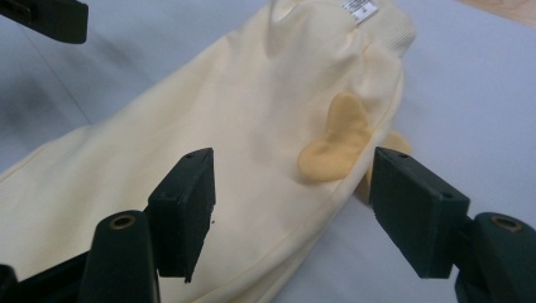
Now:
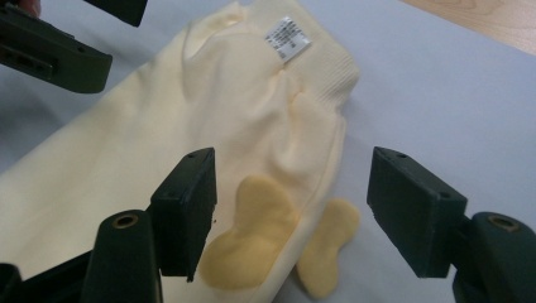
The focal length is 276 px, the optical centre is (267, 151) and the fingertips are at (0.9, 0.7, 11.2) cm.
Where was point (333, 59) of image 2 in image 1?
[396, 21]
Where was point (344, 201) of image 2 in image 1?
[401, 136]
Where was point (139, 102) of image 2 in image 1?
[229, 59]
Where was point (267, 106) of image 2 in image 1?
[347, 51]
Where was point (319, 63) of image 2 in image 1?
[384, 24]
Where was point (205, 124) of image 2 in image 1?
[295, 67]
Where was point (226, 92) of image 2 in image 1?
[314, 42]
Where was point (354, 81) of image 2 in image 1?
[412, 38]
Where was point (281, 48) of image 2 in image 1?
[355, 13]
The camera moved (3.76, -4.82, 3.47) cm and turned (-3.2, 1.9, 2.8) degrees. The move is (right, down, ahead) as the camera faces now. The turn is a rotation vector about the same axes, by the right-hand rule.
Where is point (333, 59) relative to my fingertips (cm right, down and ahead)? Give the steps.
Match in image 1: (396, 21)
Lens distortion: small
Without the rotation = (396, 21) rotated by (3.2, -1.9, -2.8) degrees = (382, -2)
Shift in y = -2 - 59 = -61 px
Pixels from centre = -2 - 151 = -153 px
Depth = (focal length × move down - pixels from centre × move ahead) / shift = (276 × (-4.82) - (-153) × 3.47) / (-61) = (-1330.32 - (-530.91)) / (-61) = -799.41 / (-61) = 13.1 cm
Right of the camera = (x - centre x) × depth / focal length = (333 - 267) × 13.1 / 276 = 3.1 cm
Down from the camera = (y - centre y) × depth / focal length = (59 - 151) × 13.1 / 276 = -4.4 cm
Offset = (right, down, depth) - fingertips = (3.1, -4.4, 13.1) - (0.9, 0.7, 11.2) = (2.2, -5.1, 1.9) cm
Would closing now pinch that exact spot? no
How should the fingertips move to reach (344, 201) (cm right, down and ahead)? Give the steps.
Match in image 1: (401, 136)
Lens distortion: small
Without the rotation = (401, 136) rotated by (3.2, -1.9, -2.8) degrees = (389, 115)
Shift in y = 115 - 201 = -86 px
Pixels from centre = 115 - 151 = -36 px
Depth = (focal length × move down - pixels from centre × move ahead) / shift = (276 × (-4.82) - (-36) × 3.47) / (-86) = (-1330.32 - (-124.92)) / (-86) = -1205.4 / (-86) = 14.0 cm
Right of the camera = (x - centre x) × depth / focal length = (344 - 267) × 14.0 / 276 = 3.9 cm
Down from the camera = (y - centre y) × depth / focal length = (201 - 151) × 14.0 / 276 = 2.5 cm
Offset = (right, down, depth) - fingertips = (3.9, 2.5, 14.0) - (0.9, 0.7, 11.2) = (3.0, 1.8, 2.8) cm
Would closing now pinch that exact spot? no
